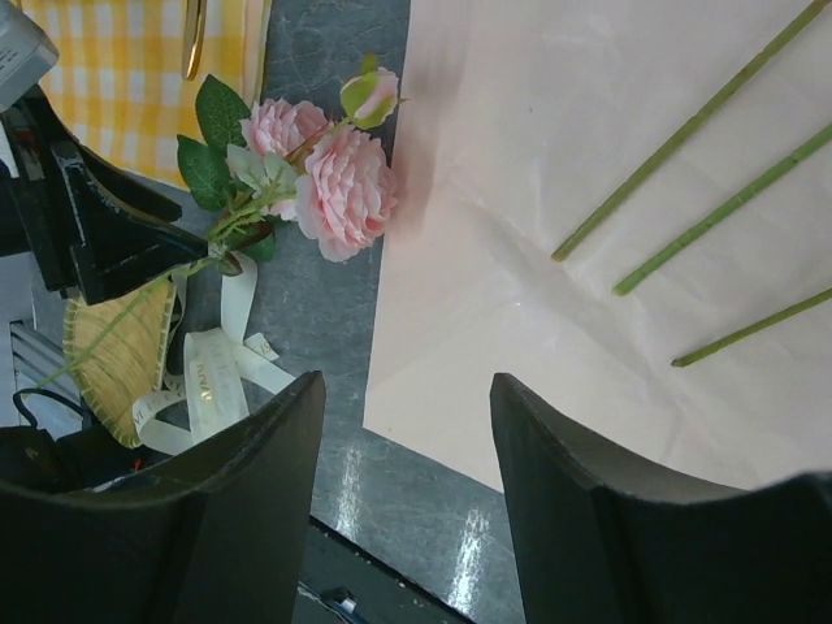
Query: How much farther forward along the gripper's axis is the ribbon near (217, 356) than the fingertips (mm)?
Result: 166 mm
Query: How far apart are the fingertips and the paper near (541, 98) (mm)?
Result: 184 mm
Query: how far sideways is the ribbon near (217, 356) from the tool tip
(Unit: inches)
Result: left: 6.3 in
